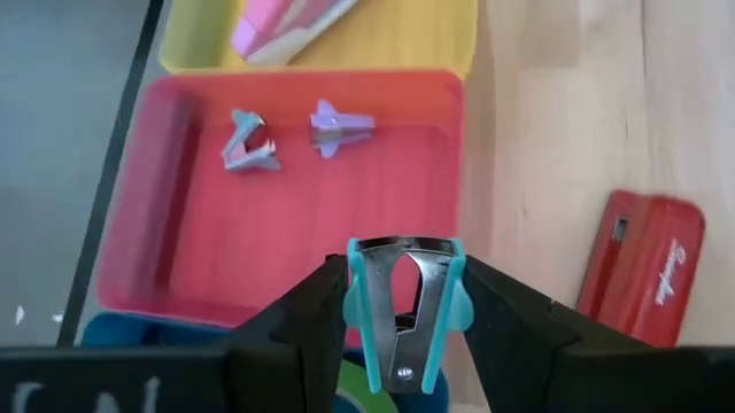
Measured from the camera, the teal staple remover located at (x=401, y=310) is 11 cm away.
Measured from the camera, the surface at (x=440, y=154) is 31 cm away.
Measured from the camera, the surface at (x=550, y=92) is 30 cm away.
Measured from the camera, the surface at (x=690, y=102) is 28 cm away.
